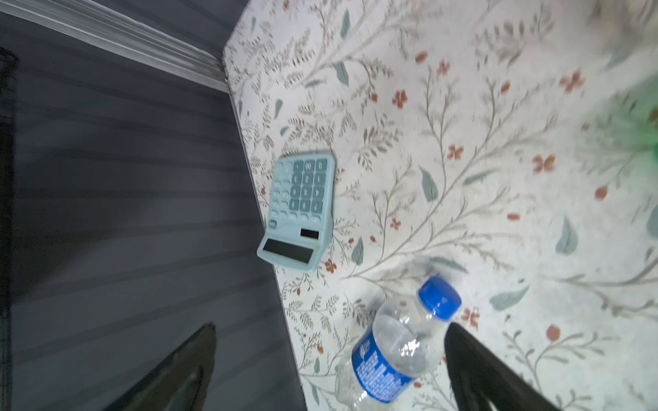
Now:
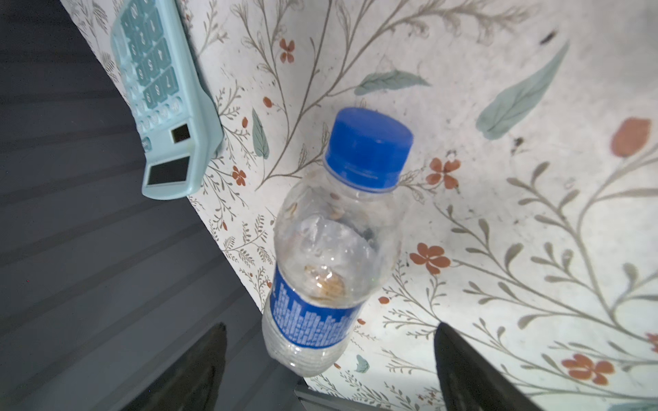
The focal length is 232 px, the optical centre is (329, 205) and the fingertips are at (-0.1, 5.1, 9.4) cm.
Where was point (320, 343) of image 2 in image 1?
[384, 398]
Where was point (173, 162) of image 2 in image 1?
[294, 246]
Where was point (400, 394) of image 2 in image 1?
out of view
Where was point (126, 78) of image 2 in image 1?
[276, 184]
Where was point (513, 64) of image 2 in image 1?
[507, 284]
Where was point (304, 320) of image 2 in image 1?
[384, 378]
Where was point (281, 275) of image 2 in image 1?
[377, 346]
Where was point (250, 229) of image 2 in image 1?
[321, 302]
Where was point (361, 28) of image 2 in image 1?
[440, 236]
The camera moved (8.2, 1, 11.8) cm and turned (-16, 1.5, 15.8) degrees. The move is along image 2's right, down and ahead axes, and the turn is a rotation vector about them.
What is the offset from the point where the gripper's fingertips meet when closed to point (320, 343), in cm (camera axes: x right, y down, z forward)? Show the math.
Match in image 1: (384, 398)
Lens distortion: small
Corrected for the turn = (384, 398) rotated by (16, -1.5, -15.8) degrees = (404, 290)
Parallax in x = 404 − 320 = 84 px
Pixels from centre = 404 − 329 = 75 px
Depth = (focal length × move right − pixels from centre × move ahead) ÷ parallax = (232 × 8.2 − 75 × 11.8) ÷ 84 = (1902.4 − 885) ÷ 84 = 1017.4 ÷ 84 = 12.1 cm
Right of the camera ≈ -0.5 cm
Down from the camera ≈ 6.7 cm
From the fingertips = (right, down, depth) − fingertips = (-0.5, 6.7, 12.1) − (-0.1, 5.1, 9.4) = (-0.4, 1.6, 2.7) cm
If I closed now, would that point be between the fingertips? no
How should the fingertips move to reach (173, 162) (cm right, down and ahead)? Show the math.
Match in image 1: (294, 246)
Lens distortion: small
Corrected for the turn = (294, 246) rotated by (16, -1.5, -15.8) degrees = (292, 190)
Parallax in x = 292 − 173 = 119 px
Pixels from centre = 292 − 329 = -37 px
Depth = (focal length × move right − pixels from centre × move ahead) ÷ parallax = (232 × 8.2 − (-37) × 11.8) ÷ 119 = (1902.4 − (-436.6)) ÷ 119 = 2339 ÷ 119 = 19.7 cm
Right of the camera ≈ -13.2 cm
Down from the camera ≈ -3.4 cm
From the fingertips = (right, down, depth) − fingertips = (-13.2, -3.4, 19.7) − (-0.1, 5.1, 9.4) = (-13.1, -8.5, 10.3) cm
If I closed now, would that point be between the fingertips? no
